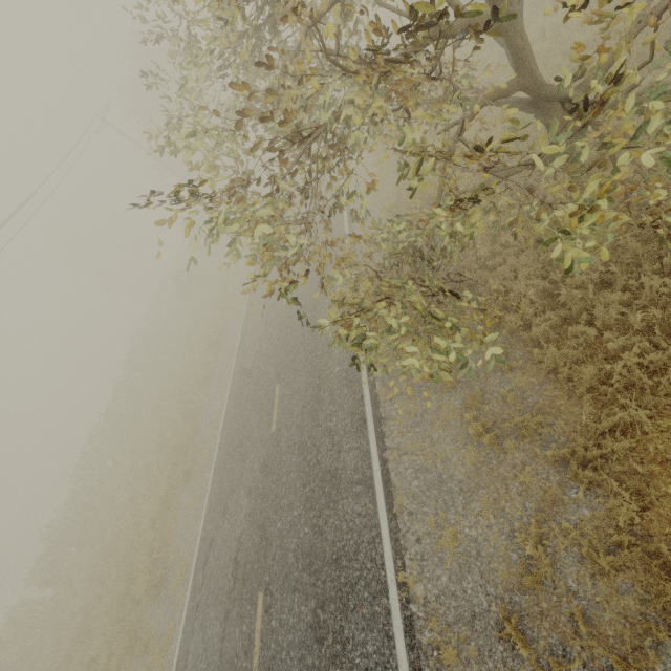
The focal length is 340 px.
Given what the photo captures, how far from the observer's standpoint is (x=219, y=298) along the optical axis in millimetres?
21641

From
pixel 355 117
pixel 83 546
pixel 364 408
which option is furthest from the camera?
pixel 83 546

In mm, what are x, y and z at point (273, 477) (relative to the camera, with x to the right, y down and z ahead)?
(-1778, 4049, 9562)

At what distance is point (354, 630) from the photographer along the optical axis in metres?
6.07

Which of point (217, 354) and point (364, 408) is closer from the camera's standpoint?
point (364, 408)

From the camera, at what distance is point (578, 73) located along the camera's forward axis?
9.79 feet

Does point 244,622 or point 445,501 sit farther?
point 244,622

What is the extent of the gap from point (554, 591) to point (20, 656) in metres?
24.7

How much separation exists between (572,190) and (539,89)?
329cm

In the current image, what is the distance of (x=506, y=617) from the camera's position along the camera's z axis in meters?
4.88

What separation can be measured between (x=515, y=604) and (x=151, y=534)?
13.0 m

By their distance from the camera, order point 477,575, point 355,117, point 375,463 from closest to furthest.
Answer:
point 355,117, point 477,575, point 375,463

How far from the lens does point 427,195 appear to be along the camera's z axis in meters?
10.8

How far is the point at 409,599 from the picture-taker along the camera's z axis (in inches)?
230

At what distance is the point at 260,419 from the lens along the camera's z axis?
11.5m

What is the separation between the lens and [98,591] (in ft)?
45.2

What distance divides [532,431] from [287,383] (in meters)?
7.59

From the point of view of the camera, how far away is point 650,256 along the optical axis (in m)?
5.86

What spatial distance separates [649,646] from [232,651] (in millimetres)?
7919

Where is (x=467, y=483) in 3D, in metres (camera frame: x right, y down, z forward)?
(2.41, 2.72, 6.16)

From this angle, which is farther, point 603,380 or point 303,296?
point 303,296
